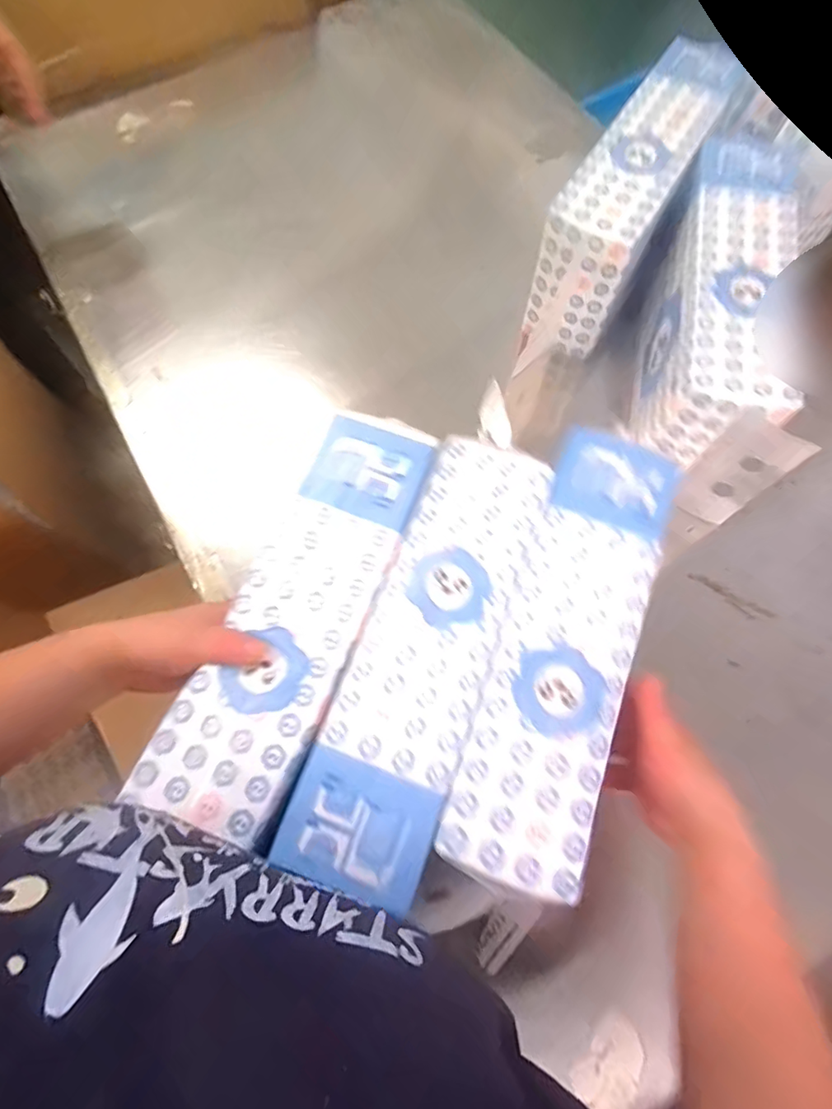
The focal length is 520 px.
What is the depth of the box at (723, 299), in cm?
52.0
